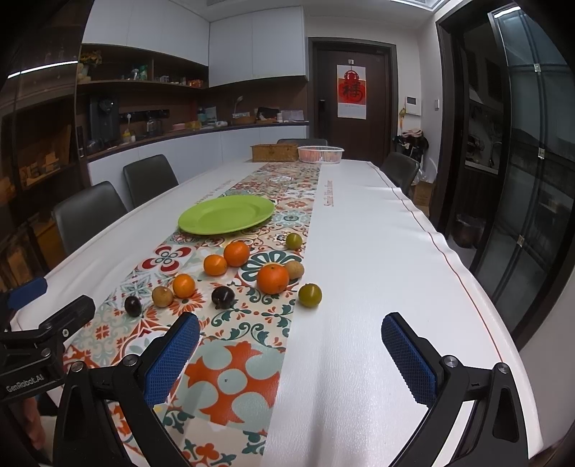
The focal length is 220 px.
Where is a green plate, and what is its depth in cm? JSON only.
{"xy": [224, 214], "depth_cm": 49.7}
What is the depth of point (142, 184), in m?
1.034
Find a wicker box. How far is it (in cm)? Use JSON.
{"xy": [262, 153], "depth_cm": 117.1}
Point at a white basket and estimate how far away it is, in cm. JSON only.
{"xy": [312, 155], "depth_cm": 108.4}
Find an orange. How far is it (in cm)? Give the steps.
Location: (272, 276)
Edges: (256, 279), (289, 279)
Apparent size = 289 - 256 = 33 px
Actual size ≈ 4.0 cm
Depth = focal length · actual size / apparent size = 220 · 4.0 / 33 = 26.7 cm
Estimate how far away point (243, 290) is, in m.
0.284
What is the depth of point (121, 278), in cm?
29.7
